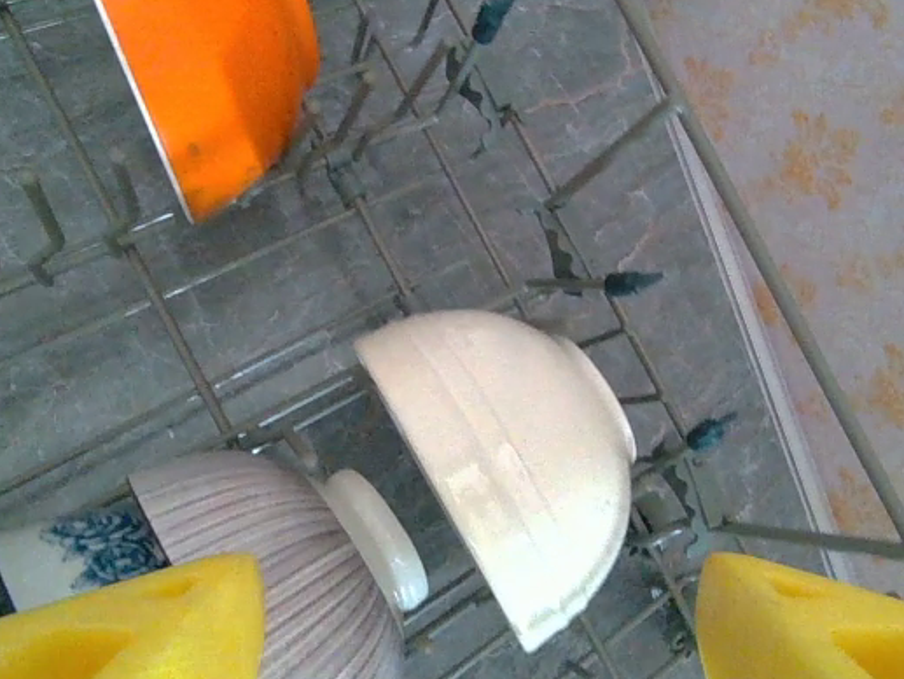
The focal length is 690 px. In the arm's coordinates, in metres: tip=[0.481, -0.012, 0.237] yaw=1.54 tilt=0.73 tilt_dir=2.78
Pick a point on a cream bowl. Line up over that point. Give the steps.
Cream bowl: pixel (509, 457)
Where the gripper would land: (376, 534)
Offset right in the picture ≈ 0.030 m
Offset up in the picture ≈ 0.021 m
Picture right, in the arm's axes = (cos(yaw), sin(yaw)) = (cos(1.54), sin(1.54)) = (0.031, 1.000)
Picture up, in the arm's axes = (-sin(yaw), cos(yaw)) = (-1.000, 0.031)
Move = offset right · picture right + offset up · picture up = 0.030 · (0.031, 1.000) + 0.021 · (-1.000, 0.031) = (-0.020, 0.031) m
Goal = tip + move = (0.481, -0.012) + (-0.020, 0.031) = (0.461, 0.019) m
Distance to move = √((-0.020)² + 0.031²) = 0.037 m
Already lined up (within 0.02 m)? 0.037 ≥ 0.02, so no
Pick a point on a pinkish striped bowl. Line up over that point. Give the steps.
Pinkish striped bowl: pixel (291, 604)
Where the gripper would land: (376, 534)
Offset right in the picture ≈ -0.024 m
Offset up in the picture ≈ -0.014 m
Picture right, in the arm's axes = (cos(yaw), sin(yaw)) = (cos(1.54), sin(1.54)) = (0.031, 1.000)
Picture up, in the arm's axes = (-sin(yaw), cos(yaw)) = (-1.000, 0.031)
Move = offset right · picture right + offset up · picture up = -0.024 · (0.031, 1.000) + (-0.014) · (-1.000, 0.031) = (0.013, -0.024) m
Goal = tip + move = (0.481, -0.012) + (0.013, -0.024) = (0.494, -0.036) m
Distance to move = √(0.013² + (-0.024)²) = 0.027 m
Already lined up (within 0.02 m)? 0.027 ≥ 0.02, so no
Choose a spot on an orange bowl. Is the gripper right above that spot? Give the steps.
Orange bowl: pixel (210, 37)
Where the gripper would land: (376, 534)
Offset right in the picture ≈ -0.053 m
Offset up in the picture ≈ 0.129 m
Picture right, in the arm's axes = (cos(yaw), sin(yaw)) = (cos(1.54), sin(1.54)) = (0.031, 1.000)
Picture up, in the arm's axes = (-sin(yaw), cos(yaw)) = (-1.000, 0.031)
Move = offset right · picture right + offset up · picture up = -0.053 · (0.031, 1.000) + 0.129 · (-1.000, 0.031) = (-0.131, -0.049) m
Goal = tip + move = (0.481, -0.012) + (-0.131, -0.049) = (0.350, -0.061) m
Distance to move = √((-0.131)² + (-0.049)²) = 0.140 m
Lined up (within 0.02 m)? 0.140 ≥ 0.02, so no
